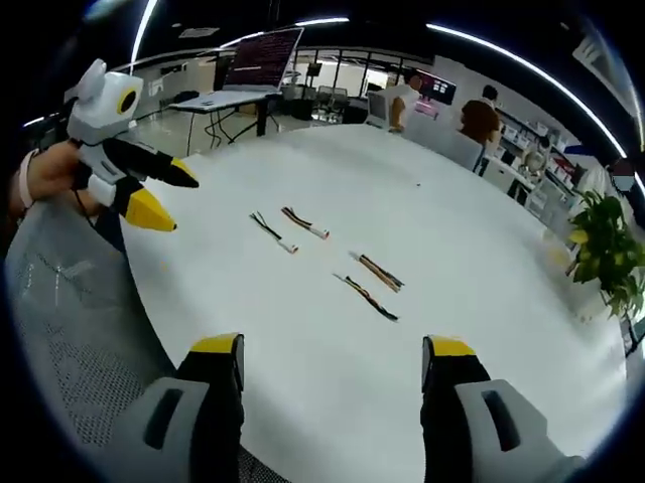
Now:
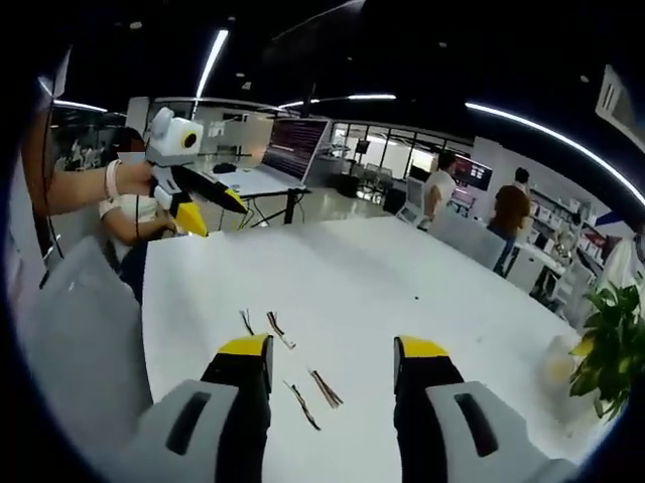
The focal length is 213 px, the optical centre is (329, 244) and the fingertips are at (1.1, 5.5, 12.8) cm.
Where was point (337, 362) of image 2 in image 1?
[378, 243]
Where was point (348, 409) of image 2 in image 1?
[411, 288]
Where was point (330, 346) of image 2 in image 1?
[364, 229]
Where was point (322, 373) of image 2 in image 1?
[369, 256]
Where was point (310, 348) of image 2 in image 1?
[348, 234]
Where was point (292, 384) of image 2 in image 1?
[346, 276]
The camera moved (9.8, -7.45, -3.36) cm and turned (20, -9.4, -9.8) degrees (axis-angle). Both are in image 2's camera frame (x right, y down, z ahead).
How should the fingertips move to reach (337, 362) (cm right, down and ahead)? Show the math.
In image 1: (378, 243)
Lens distortion: large, but it has little effect on this depth
With the camera's turn undone = (378, 243) rotated by (-20, 9.4, 9.8) degrees = (414, 335)
Parallax in x = 414 - 337 = 77 px
Pixels from centre = 414 - 329 = 85 px
Depth = (focal length * move right - pixels from centre * move ahead) / parallax = (213 * 9.8 - 85 * (-3.36)) / 77 = (2087.4 - (-285.6)) / 77 = 2373 / 77 = 30.8 cm
Right of the camera ~ 1.2 cm
Down from the camera ~ 19.1 cm
From the fingertips = (right, down, depth) - fingertips = (1.2, 19.1, 30.8) - (1.1, 5.5, 12.8) = (0.1, 13.6, 18.0) cm
Between the fingers? no
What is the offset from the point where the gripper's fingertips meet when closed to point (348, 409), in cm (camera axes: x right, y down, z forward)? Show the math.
In image 1: (411, 288)
Lens distortion: large, but it has little effect on this depth
With the camera's turn undone = (411, 288) rotated by (-20, 9.4, 9.8) degrees = (455, 406)
Parallax in x = 455 - 348 = 107 px
Pixels from centre = 455 - 329 = 126 px
Depth = (focal length * move right - pixels from centre * move ahead) / parallax = (213 * 9.8 - 126 * (-3.36)) / 107 = (2087.4 - (-423.36)) / 107 = 2510.76 / 107 = 23.5 cm
Right of the camera ~ 2.6 cm
Down from the camera ~ 23.3 cm
From the fingertips = (right, down, depth) - fingertips = (2.6, 23.3, 23.5) - (1.1, 5.5, 12.8) = (1.5, 17.8, 10.7) cm
Between the fingers? no
